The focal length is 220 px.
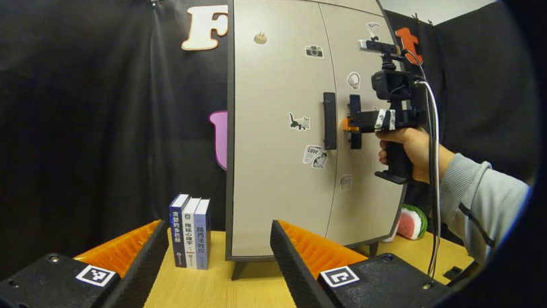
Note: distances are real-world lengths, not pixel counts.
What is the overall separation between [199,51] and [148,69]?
27.2 centimetres

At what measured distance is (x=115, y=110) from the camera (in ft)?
1.89

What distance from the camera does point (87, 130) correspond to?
0.43 m

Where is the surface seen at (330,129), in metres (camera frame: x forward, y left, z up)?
(0.500, -0.137, 0.062)

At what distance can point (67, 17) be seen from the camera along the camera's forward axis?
23.0 centimetres

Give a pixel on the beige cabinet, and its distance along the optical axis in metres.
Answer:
(288, 120), 0.494 metres

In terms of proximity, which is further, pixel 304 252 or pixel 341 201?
pixel 341 201

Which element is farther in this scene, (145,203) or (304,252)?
(145,203)

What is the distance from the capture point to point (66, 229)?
0.33 meters

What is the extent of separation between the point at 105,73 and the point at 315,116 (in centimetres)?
66.5

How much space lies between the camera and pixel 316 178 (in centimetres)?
52.9

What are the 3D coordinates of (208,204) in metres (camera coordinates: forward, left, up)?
(0.682, 0.209, -0.198)

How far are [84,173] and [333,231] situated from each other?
2.401 ft

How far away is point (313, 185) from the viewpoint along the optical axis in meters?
0.53

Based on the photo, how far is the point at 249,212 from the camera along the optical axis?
0.50m

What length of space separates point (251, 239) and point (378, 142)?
0.45 metres

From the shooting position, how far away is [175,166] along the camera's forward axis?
92.2 cm
